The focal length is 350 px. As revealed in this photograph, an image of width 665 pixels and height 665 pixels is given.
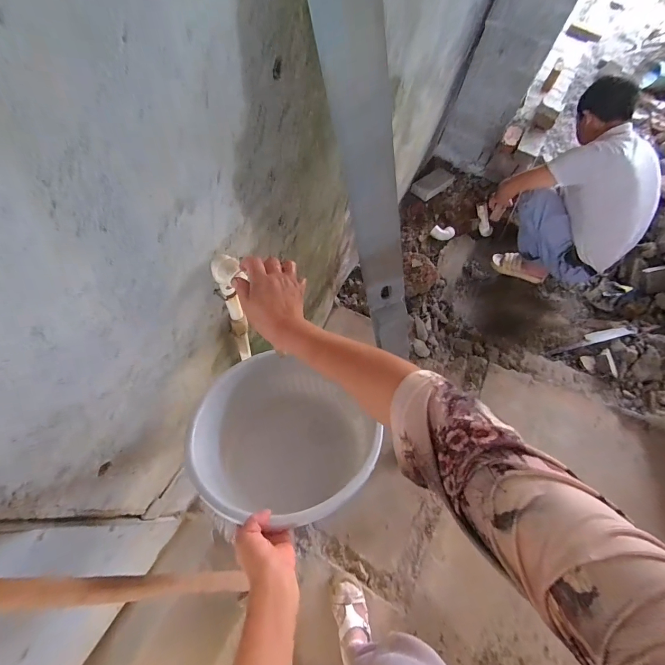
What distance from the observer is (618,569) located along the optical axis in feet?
0.601

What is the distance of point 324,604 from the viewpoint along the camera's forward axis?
1.079 meters

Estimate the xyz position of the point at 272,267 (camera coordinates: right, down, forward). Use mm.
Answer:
(-84, -91, 495)

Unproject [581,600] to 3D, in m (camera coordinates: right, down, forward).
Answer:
(0.133, 0.143, 0.188)

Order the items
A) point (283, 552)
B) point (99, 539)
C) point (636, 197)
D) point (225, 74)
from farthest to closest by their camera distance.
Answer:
1. point (636, 197)
2. point (99, 539)
3. point (283, 552)
4. point (225, 74)

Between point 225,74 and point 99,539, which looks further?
point 99,539

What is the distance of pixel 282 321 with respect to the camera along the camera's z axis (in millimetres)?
435

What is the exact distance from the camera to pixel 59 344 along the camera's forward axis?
38.6cm

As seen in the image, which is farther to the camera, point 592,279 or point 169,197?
point 592,279

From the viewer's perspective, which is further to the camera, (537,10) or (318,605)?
(537,10)

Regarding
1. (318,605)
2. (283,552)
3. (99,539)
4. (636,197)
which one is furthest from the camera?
(636,197)

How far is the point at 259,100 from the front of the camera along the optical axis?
483 millimetres

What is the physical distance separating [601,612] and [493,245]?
180.8 centimetres

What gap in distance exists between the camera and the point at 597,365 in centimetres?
150.7

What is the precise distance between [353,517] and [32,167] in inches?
46.40

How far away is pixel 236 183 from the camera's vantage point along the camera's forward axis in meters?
0.530

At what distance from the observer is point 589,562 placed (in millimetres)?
191

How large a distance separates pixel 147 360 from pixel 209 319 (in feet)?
0.438

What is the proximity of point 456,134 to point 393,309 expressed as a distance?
1696mm

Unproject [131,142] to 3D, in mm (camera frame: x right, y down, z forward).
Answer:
(-196, -185, 345)

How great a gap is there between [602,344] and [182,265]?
5.771ft

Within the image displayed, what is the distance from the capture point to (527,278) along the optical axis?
171.9cm

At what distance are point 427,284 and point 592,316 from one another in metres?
0.807
